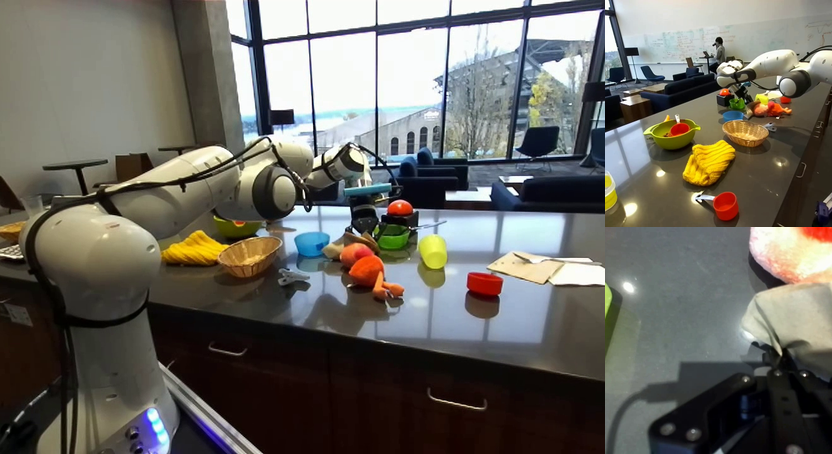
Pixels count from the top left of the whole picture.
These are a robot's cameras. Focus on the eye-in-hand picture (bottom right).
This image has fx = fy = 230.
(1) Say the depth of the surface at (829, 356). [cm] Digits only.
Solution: 12.8
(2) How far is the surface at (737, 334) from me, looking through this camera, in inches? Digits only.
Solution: 8.2
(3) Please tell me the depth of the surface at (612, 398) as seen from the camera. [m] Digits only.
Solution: 0.205
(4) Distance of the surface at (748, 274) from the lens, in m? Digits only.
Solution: 0.227
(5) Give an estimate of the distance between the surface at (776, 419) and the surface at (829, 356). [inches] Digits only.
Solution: 2.6
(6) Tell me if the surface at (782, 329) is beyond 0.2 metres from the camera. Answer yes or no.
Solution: No
